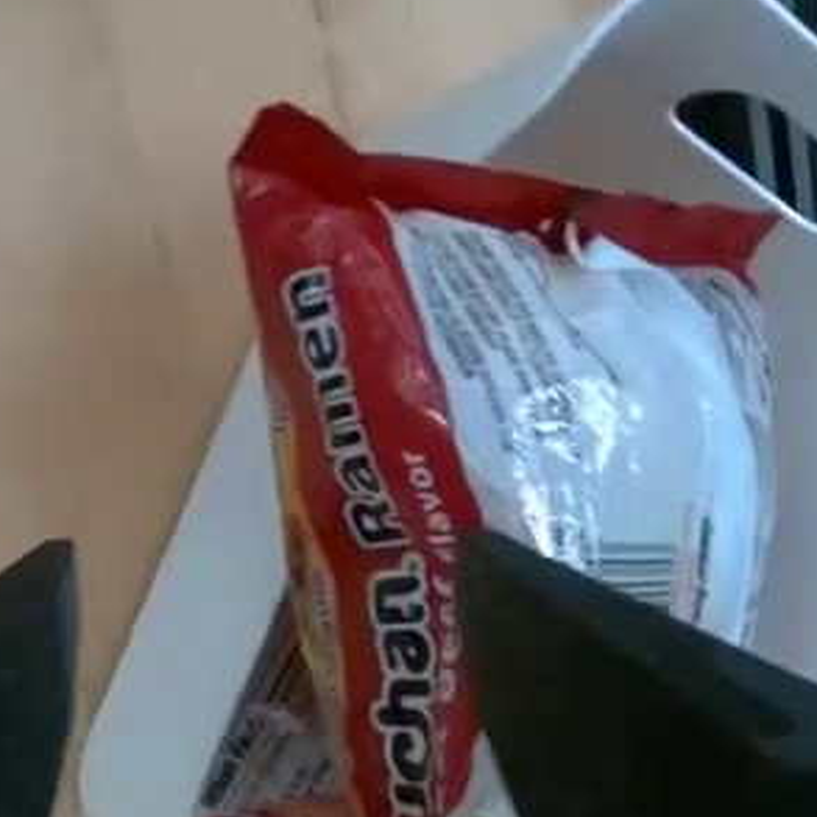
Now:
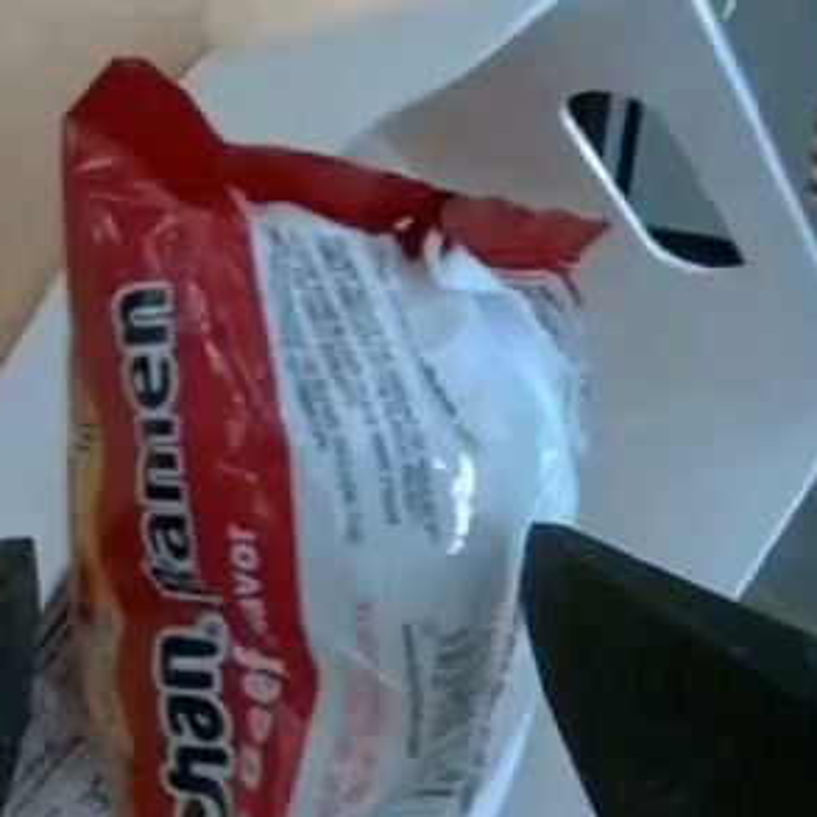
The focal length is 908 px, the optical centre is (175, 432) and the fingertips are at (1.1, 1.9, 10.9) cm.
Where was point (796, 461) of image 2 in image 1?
out of view
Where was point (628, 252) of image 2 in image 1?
[792, 234]
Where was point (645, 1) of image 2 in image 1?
[713, 7]
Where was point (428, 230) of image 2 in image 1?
[565, 223]
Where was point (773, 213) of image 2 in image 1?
out of view
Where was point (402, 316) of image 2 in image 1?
[540, 285]
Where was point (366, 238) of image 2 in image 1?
[503, 233]
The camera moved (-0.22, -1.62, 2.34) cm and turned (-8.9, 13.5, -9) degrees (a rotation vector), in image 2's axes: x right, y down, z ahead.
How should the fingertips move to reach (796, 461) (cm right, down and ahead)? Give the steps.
Same point in image 1: out of view, so can't triangulate
Estimated depth ≈ 18.3 cm
Right of the camera ≈ 12.7 cm
Down from the camera ≈ 0.6 cm
Offset = (right, down, depth) - fingertips = (12.7, 0.6, 18.3) - (1.1, 1.9, 10.9) = (11.6, -1.3, 7.4) cm
Would closing now pinch that exact spot? no
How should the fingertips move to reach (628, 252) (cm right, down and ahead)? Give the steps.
Same point in image 1: (792, 234)
Lens distortion: small
With the camera's turn undone = (792, 234) rotated by (8.9, -13.5, 9) degrees = (565, 191)
Parallax in x = 565 - 628 = -63 px
Pixels from centre = 565 - 175 = 390 px
Depth = (focal length × move right - pixels from centre × move ahead) / parallax = (908 × (-0.22) - 390 × 2.34) / (-63) = (-199.76 - 912.6) / (-63) = -1112.36 / (-63) = 17.7 cm
Right of the camera = (x - centre x) × depth / focal length = (628 - 175) × 17.7 / 908 = 8.8 cm
Down from the camera = (y - centre y) × depth / focal length = (252 - 432) × 17.7 / 908 = -3.5 cm
Offset = (right, down, depth) - fingertips = (8.8, -3.5, 17.7) - (1.1, 1.9, 10.9) = (7.7, -5.4, 6.8) cm
Would closing now pinch that exact spot? no
